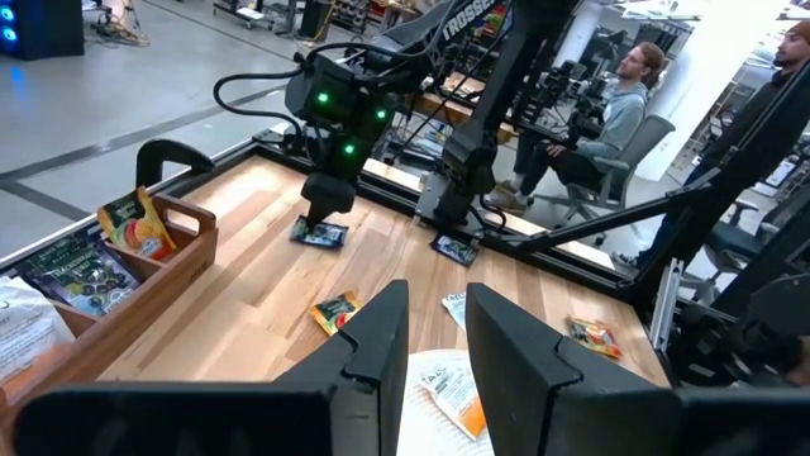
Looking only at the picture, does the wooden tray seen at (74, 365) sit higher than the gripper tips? No.
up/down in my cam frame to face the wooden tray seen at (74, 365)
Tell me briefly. Down.
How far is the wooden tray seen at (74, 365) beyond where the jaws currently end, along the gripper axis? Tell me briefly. Approx. 142 millimetres.
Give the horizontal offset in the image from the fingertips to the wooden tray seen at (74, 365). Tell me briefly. 249 millimetres left to line up with the wooden tray seen at (74, 365).
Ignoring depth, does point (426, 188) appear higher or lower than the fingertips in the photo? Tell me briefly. Point (426, 188) is higher in the photo.
